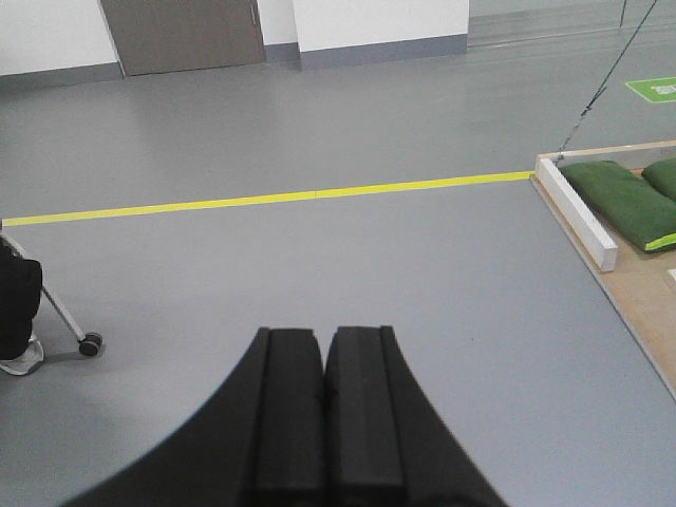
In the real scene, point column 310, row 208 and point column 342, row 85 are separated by 1.20m, point to point.
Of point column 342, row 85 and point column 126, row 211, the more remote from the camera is point column 342, row 85.
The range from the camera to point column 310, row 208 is 1.84m.
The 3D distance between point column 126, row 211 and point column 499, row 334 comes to 1.40m.
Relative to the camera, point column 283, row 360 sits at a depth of 0.12m.
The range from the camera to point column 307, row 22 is 2.94m.
